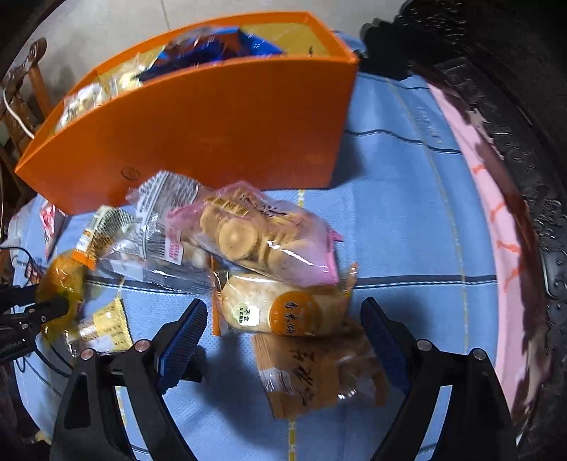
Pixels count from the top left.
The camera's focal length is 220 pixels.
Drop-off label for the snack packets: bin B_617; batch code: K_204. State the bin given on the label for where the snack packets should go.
B_617

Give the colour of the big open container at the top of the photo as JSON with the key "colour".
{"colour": "orange"}

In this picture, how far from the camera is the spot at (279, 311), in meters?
0.124 meters

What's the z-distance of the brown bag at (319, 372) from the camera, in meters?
0.102 meters

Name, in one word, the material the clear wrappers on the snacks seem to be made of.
plastic

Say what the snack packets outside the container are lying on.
a blue cloth

